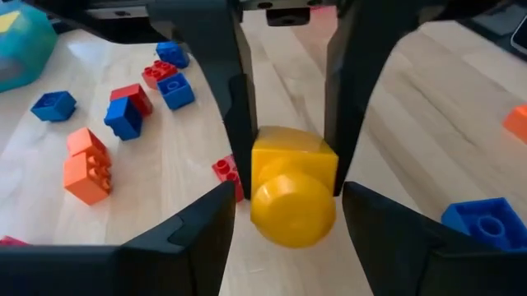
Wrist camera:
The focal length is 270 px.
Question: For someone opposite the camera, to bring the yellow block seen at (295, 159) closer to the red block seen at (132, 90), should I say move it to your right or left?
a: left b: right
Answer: b

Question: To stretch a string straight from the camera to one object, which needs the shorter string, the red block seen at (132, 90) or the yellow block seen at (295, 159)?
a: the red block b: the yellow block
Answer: b

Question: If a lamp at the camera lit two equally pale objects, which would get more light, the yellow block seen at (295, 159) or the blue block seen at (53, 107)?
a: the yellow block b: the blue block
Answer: a

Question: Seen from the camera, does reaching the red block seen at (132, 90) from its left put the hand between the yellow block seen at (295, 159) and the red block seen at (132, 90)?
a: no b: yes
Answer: a

